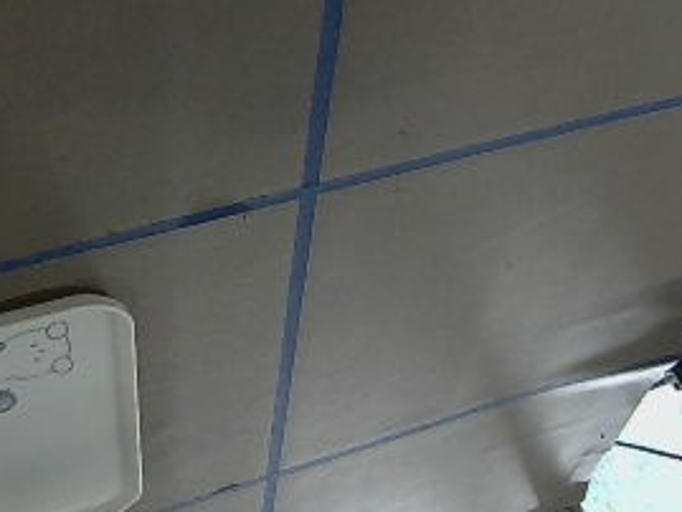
(1) Ranking the spot at <82, 416> and the spot at <470, 122> by distance from the camera, which comes out farther?
Solution: spot at <82, 416>
(2) Quick one: depth of the spot at <135, 472> (inches)? Just the number.
Solution: 34.2
(3) What's the distance from my viewpoint to the spot at <472, 285> (inches)? Just the number.
Solution: 33.1
(4) quick q: the spot at <427, 419> farther from cam than the spot at <138, 214>?
Solution: Yes
(5) Need depth of the spot at <341, 16> from the camera. (Unit: inches) Just the number.
Solution: 21.7
(6) distance the spot at <135, 472> and the spot at <82, 416>
(Unit: inches) Just the number.
Solution: 4.2
